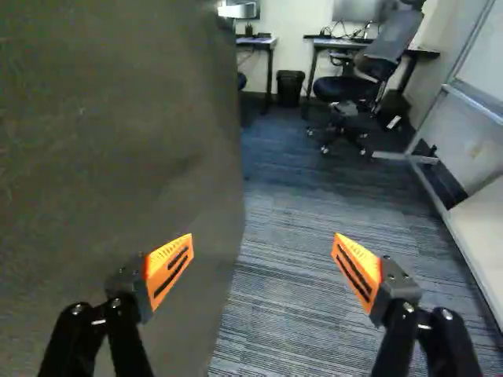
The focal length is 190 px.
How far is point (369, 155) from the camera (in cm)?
176.5
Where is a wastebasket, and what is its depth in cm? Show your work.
Pixel: (290, 87)
Opposite edges: (277, 89), (300, 89)
Span in pixels = 300 - 277 = 23 px
True span ≈ 29.9 cm
Distance from the camera = focal length * true span / span in pixels = 190 * 29.9 / 23 = 247.0 cm
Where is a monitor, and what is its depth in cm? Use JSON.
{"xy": [357, 10], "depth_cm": 188.5}
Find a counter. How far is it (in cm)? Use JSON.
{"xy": [337, 44], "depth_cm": 180.8}
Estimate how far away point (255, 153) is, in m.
1.782
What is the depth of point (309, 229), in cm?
118.0
